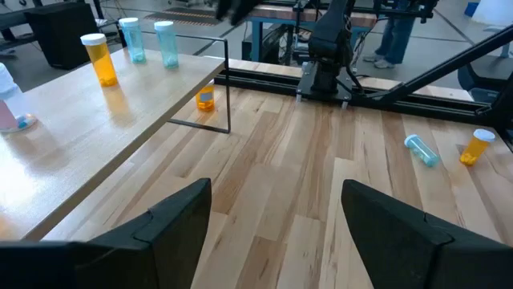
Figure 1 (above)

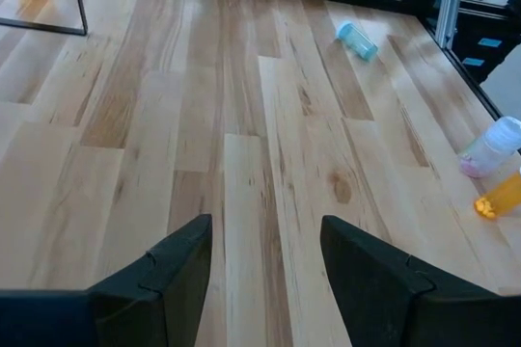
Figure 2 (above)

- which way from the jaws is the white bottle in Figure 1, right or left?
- Left
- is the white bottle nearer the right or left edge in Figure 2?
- Right
